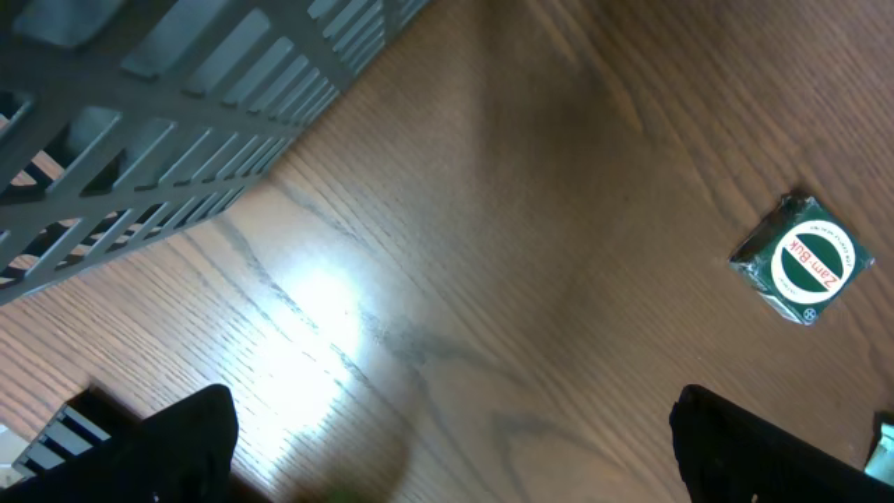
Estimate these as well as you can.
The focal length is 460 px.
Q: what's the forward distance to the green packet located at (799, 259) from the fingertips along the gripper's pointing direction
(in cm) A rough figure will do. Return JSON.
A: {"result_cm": 20}
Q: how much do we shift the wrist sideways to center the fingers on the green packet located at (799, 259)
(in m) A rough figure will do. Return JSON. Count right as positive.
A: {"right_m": 0.23}
